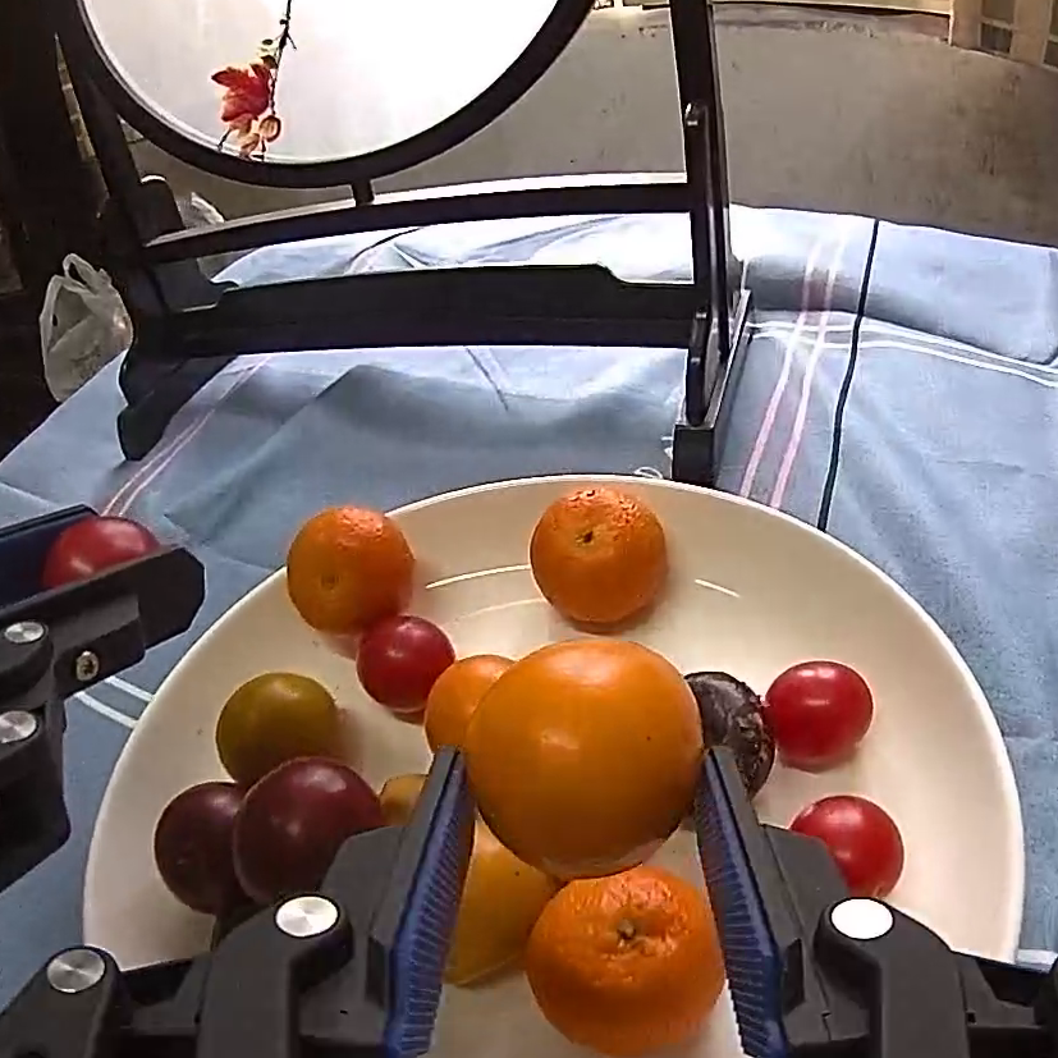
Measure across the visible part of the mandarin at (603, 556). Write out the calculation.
True span ~ 4.3 cm
Edge pixels: (530, 556), (667, 556)
Span in the image = 667 - 530 = 137 px
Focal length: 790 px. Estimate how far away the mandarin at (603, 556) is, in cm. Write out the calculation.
Distance from the camera = focal length * true span / span in the image = 790 * 4.3 / 137 = 24.8 cm
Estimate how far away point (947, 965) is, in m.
0.065
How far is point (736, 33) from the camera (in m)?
0.790
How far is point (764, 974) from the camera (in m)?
0.072
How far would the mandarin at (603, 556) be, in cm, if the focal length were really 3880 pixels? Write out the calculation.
Distance from the camera = focal length * true span / span in the image = 3880 * 4.3 / 137 = 121.8 cm
